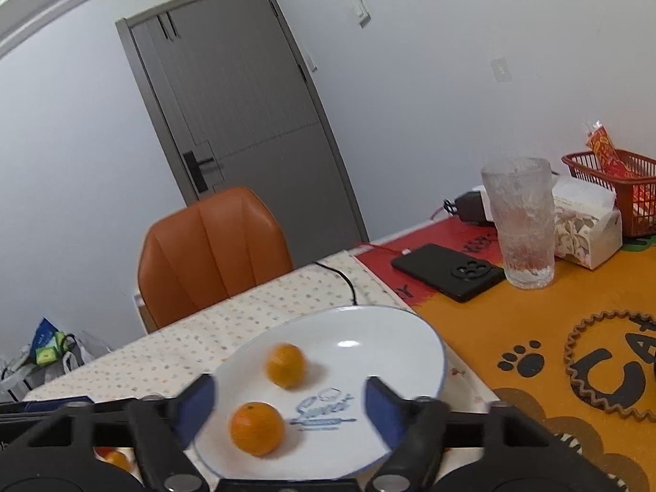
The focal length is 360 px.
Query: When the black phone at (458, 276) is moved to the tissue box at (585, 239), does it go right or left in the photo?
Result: right
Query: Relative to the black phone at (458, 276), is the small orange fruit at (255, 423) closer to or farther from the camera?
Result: closer
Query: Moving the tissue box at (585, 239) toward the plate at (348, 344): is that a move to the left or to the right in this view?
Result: left
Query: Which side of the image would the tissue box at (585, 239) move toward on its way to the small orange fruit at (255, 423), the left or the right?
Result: left
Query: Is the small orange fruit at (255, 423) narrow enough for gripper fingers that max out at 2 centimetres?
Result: no
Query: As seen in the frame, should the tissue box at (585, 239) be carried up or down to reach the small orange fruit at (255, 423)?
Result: down
